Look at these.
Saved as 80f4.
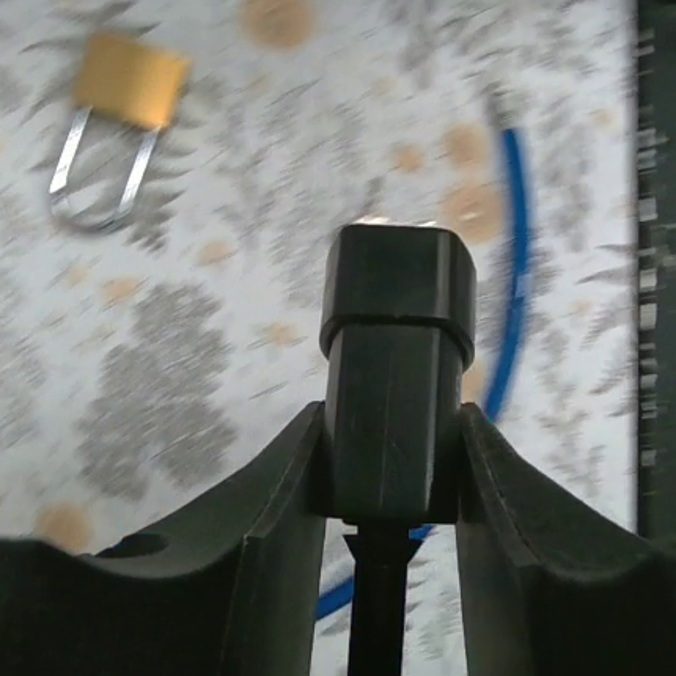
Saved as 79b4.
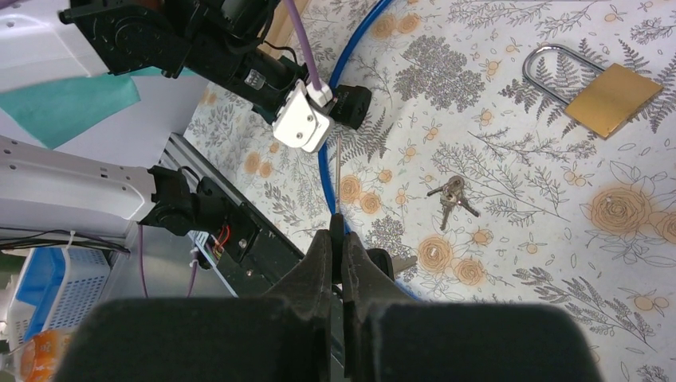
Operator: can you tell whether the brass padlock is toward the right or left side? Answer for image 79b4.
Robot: right
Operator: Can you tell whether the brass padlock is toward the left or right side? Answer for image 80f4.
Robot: left
